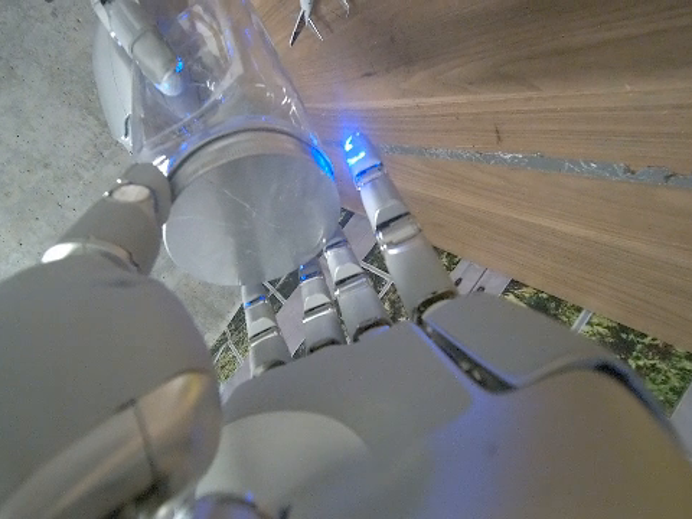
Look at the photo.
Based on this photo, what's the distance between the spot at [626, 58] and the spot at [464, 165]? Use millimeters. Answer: 202mm
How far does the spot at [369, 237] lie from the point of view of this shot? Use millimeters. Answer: 850mm
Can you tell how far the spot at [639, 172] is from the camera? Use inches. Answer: 12in
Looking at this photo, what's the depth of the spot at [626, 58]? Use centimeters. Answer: 24cm
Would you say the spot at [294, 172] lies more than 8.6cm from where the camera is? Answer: Yes
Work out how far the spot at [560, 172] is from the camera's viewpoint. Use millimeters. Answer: 346mm
